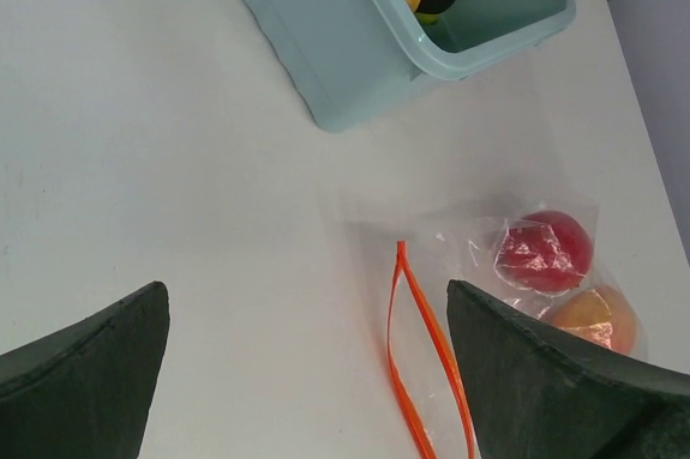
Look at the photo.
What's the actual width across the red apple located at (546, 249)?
That'd be about 3.2 inches.

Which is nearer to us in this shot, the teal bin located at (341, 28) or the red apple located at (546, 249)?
The nearer one is the teal bin.

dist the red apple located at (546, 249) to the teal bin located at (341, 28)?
About 10.4 inches, straight-line.

